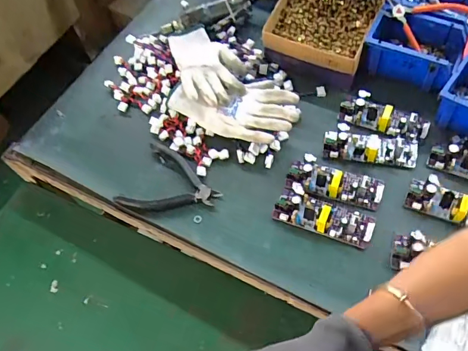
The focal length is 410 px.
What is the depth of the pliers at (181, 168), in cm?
63.3
